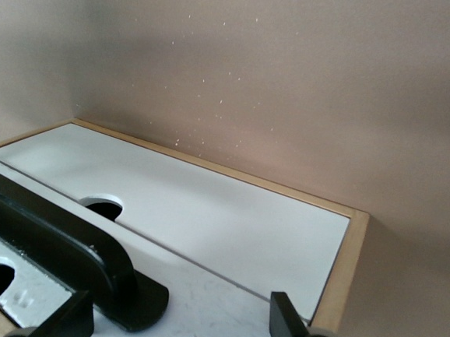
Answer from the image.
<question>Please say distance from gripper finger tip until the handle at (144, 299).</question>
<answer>0.023 m.</answer>
